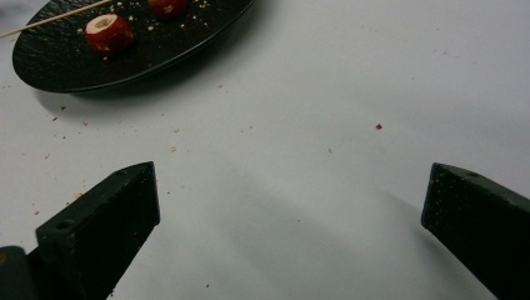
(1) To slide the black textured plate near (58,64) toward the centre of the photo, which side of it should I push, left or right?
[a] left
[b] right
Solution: a
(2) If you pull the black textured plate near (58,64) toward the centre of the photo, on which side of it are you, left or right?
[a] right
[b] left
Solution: a
